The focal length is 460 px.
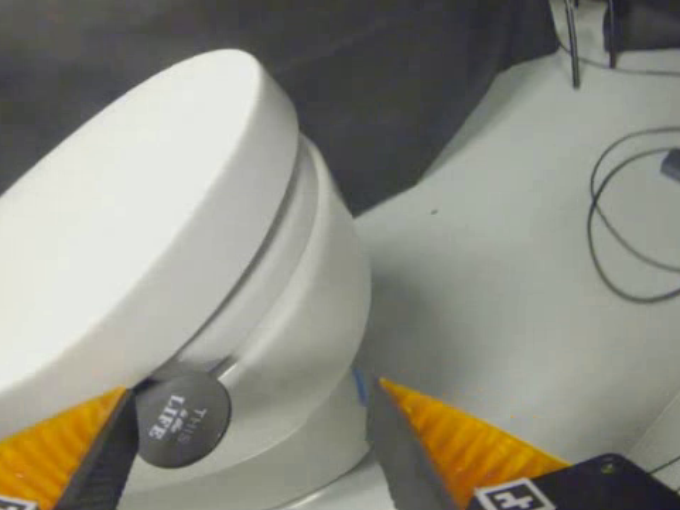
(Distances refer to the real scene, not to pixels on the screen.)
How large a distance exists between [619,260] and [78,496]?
2.172ft

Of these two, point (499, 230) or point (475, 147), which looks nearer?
point (499, 230)

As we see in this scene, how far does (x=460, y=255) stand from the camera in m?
0.689

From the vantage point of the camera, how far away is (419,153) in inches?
32.35

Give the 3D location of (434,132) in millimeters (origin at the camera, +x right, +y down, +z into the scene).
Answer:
(180, -251, 810)

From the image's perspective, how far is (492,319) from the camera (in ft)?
1.918

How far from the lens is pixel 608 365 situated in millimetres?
466

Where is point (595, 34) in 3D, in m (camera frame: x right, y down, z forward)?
(0.733, -0.644, 0.980)

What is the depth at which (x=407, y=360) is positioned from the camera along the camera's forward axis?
1.919 feet

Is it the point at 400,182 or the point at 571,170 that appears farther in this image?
the point at 400,182

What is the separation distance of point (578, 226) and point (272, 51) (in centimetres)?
53.3

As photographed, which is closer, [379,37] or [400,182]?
[379,37]

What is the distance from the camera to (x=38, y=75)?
0.492 m

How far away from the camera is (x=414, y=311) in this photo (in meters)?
0.643

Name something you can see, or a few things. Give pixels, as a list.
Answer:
- white toilet (296,359)

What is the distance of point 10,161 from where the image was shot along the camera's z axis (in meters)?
0.565

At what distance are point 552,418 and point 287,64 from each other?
0.625 metres

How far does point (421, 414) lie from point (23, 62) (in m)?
0.665
